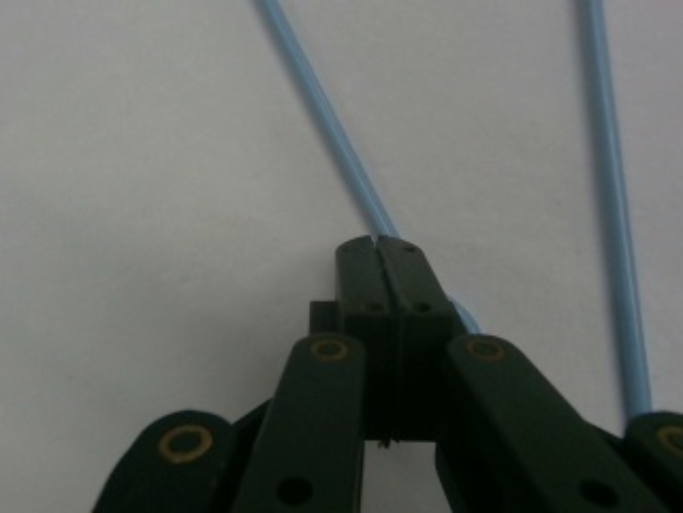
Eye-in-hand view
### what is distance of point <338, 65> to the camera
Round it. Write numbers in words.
Twelve centimetres

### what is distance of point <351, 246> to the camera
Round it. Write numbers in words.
Eleven centimetres

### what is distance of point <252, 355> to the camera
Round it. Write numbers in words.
Eleven centimetres

